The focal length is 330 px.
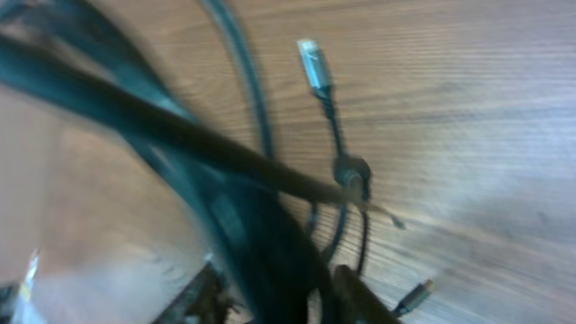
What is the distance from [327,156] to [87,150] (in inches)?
22.51

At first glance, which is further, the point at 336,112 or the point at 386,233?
the point at 336,112

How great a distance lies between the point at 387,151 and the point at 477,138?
0.255 feet

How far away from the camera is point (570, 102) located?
0.251 metres

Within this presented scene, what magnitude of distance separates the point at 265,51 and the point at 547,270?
368mm

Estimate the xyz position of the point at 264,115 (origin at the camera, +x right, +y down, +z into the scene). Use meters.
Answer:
(-0.029, -0.059, 0.423)

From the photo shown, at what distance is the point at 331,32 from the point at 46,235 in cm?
79.8

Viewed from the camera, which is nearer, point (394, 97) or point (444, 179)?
point (444, 179)

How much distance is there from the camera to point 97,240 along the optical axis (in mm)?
632

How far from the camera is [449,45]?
0.305 m

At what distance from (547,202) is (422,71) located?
0.494 ft

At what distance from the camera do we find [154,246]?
52.8cm

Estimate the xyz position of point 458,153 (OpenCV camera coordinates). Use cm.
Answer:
(15.0, -0.8, 29.2)

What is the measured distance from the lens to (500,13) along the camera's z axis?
284mm

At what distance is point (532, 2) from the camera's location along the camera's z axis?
272mm

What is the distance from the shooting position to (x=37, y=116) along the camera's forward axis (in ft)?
2.479

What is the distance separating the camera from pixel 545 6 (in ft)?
0.874

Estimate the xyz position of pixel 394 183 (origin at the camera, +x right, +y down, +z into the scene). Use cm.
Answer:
(10.2, 2.0, 32.2)

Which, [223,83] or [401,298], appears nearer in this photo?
[401,298]

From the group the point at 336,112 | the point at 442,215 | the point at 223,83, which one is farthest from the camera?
the point at 223,83

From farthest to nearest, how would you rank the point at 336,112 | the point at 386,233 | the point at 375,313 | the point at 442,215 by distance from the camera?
the point at 336,112, the point at 386,233, the point at 442,215, the point at 375,313

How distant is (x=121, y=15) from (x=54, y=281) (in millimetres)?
590

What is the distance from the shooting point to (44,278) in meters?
0.753
